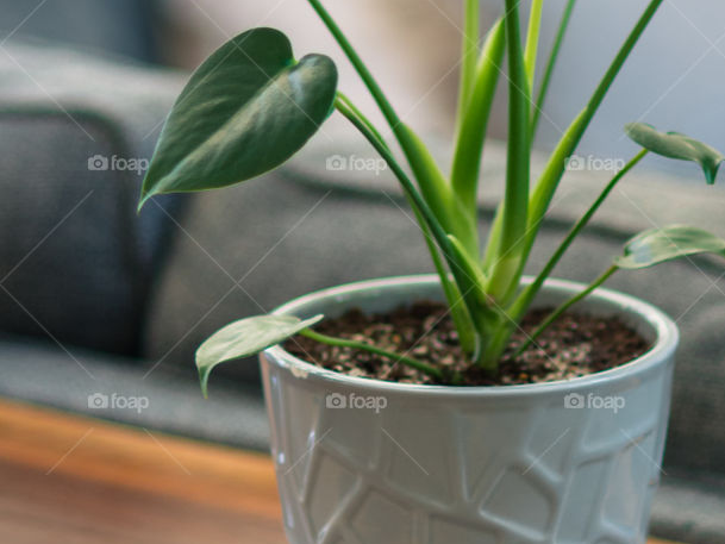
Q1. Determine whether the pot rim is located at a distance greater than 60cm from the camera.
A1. yes

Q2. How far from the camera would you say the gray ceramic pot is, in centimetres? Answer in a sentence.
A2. Its depth is about 78.9cm.

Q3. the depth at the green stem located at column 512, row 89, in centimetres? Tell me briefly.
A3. Roughly 79.5cm.

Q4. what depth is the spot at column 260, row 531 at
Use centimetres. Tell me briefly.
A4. Approximately 97.1cm.

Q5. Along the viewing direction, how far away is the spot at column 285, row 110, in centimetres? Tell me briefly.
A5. 73.3cm, roughly.

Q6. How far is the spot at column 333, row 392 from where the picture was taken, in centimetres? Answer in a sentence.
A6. The depth is 79.1cm.

